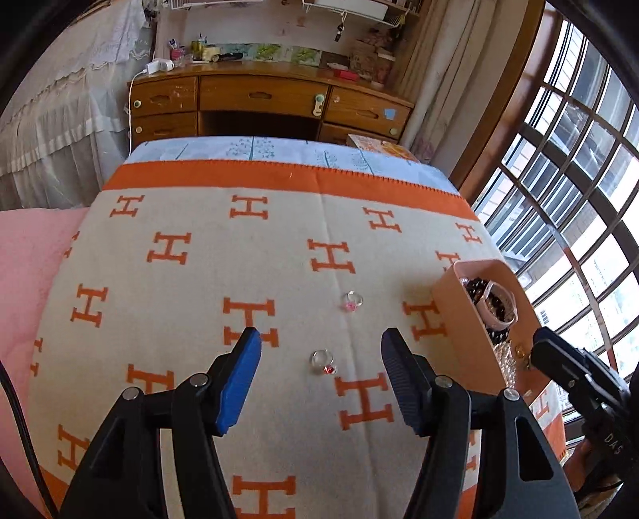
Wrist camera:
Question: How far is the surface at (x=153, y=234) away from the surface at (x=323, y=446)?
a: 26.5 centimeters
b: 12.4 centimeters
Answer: a: 26.5 centimeters

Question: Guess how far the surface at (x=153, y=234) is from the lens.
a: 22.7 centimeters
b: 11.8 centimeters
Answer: a: 22.7 centimeters

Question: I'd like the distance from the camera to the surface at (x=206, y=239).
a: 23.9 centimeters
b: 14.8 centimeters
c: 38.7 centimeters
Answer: a: 23.9 centimeters

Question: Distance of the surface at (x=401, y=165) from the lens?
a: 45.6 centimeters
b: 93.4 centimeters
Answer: a: 45.6 centimeters

